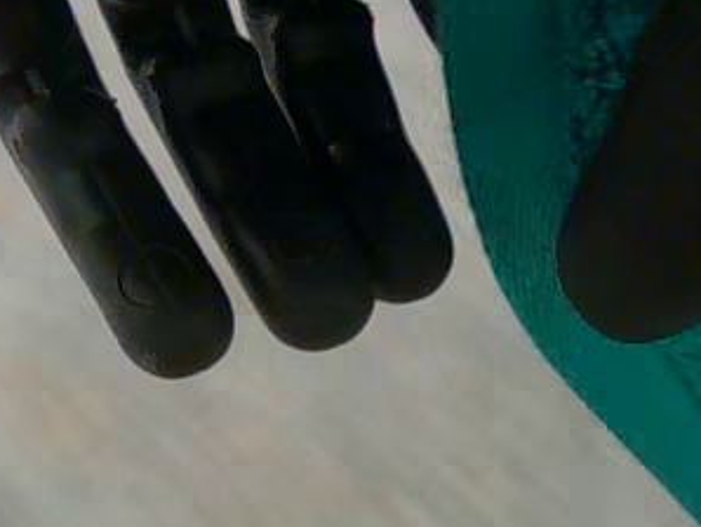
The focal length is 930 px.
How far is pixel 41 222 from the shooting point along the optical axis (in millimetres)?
562

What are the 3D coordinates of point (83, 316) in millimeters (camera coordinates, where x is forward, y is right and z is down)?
(548, -154, 32)

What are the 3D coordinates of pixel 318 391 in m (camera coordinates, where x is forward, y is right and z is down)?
(0.525, -0.018, 0.074)

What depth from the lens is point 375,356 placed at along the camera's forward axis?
20.70 inches

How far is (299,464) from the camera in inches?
20.39

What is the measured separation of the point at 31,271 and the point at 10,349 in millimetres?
47

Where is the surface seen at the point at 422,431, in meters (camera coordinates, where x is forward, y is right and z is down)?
(0.514, 0.041, 0.095)

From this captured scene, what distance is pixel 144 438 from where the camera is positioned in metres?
0.530

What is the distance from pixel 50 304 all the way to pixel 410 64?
253 millimetres

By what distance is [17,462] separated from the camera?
0.535 meters

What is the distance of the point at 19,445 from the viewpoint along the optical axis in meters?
0.537

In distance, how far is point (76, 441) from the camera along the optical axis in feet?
1.753

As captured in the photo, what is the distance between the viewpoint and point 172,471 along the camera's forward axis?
525 mm

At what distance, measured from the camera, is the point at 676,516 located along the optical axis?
0.490 metres
